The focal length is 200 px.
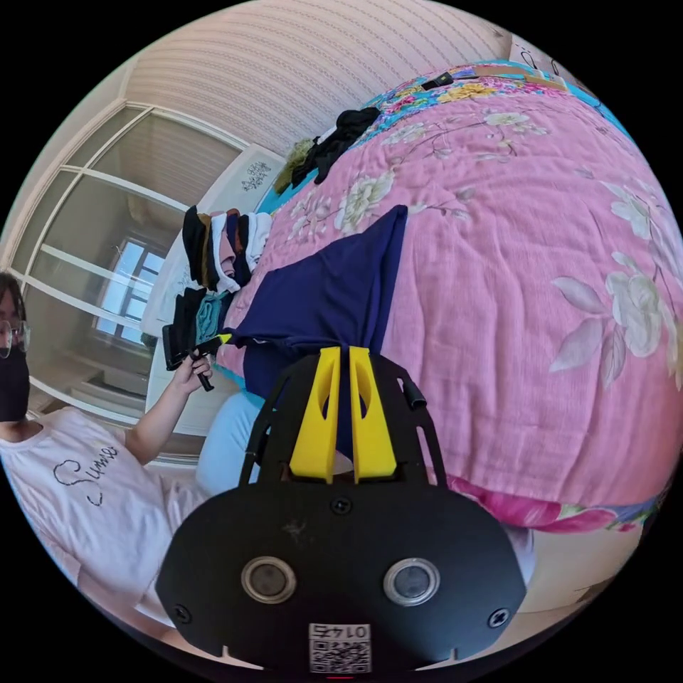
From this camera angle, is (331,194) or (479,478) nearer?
(479,478)

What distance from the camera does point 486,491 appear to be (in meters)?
0.120

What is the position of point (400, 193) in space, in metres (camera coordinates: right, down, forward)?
(0.100, -0.268, 0.274)

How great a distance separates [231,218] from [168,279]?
0.797 m

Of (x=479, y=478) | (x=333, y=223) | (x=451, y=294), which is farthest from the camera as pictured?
(x=333, y=223)

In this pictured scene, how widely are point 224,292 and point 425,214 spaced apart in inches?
37.12

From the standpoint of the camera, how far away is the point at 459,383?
151 millimetres

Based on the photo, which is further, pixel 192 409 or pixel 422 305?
pixel 192 409

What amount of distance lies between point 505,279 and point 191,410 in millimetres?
1847

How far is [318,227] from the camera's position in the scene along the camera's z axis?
1.524 feet

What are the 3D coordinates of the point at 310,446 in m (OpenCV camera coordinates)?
(-0.011, 0.035, 0.065)

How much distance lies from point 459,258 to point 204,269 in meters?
0.908

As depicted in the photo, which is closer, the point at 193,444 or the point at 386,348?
the point at 386,348

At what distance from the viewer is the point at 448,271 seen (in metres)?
0.182

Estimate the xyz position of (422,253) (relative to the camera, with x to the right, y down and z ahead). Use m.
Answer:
(0.095, -0.113, 0.209)

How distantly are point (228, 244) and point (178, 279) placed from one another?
30.33 inches

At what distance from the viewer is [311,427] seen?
0.236 feet

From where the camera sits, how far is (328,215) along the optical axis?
449 millimetres

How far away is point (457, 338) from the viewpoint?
0.162m

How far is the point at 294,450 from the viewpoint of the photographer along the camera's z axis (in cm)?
6.4

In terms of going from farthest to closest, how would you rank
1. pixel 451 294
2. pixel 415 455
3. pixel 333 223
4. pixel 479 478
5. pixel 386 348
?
1. pixel 333 223
2. pixel 386 348
3. pixel 451 294
4. pixel 479 478
5. pixel 415 455

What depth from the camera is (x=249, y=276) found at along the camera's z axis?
2.473 ft

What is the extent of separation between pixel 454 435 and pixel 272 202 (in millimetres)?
1607
